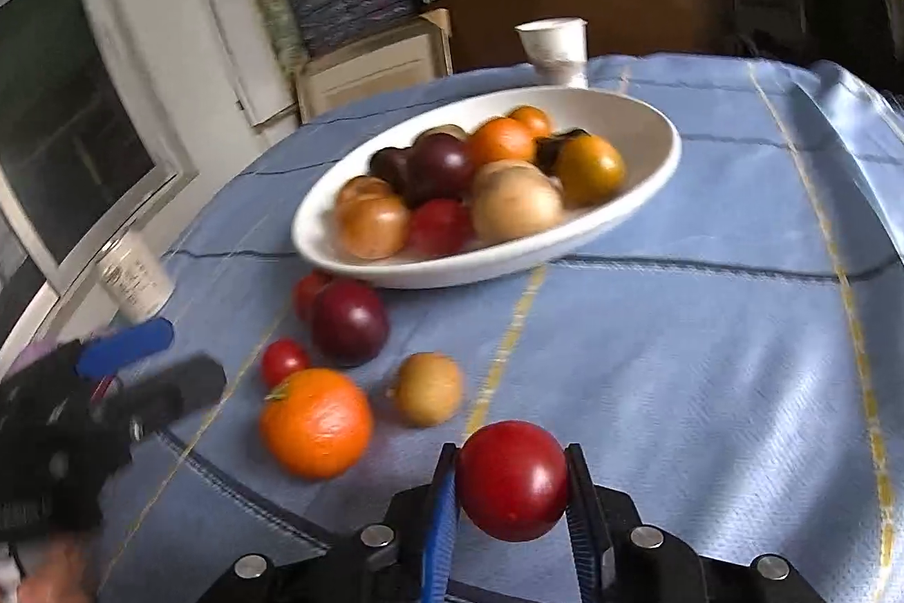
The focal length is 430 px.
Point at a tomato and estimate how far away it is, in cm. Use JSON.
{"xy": [512, 471], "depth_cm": 10.0}
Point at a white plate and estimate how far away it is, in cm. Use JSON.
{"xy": [639, 131], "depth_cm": 25.5}
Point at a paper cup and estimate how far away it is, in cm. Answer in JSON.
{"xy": [554, 44], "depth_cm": 36.2}
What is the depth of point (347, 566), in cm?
6.5
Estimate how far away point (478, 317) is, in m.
0.202
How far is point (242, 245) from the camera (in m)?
0.342
